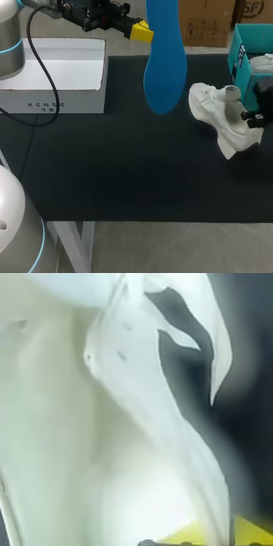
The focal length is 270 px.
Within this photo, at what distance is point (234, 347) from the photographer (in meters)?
0.24

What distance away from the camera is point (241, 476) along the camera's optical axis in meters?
0.21

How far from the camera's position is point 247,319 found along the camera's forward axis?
0.24 metres

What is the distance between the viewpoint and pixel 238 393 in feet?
0.74

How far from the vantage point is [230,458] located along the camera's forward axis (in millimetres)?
214

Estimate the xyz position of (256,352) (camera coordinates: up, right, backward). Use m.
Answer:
(0.053, 0.108, -0.231)

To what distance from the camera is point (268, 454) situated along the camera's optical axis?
20.1 cm

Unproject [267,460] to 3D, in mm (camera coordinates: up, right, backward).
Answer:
(-42, 103, -200)

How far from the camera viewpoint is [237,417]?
221mm

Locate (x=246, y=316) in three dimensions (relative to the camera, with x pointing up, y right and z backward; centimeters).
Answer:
(9.4, 10.4, -24.7)

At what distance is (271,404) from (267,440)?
0.03 metres

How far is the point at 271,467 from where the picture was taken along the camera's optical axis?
0.647 ft

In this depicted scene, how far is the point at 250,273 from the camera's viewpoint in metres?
0.26
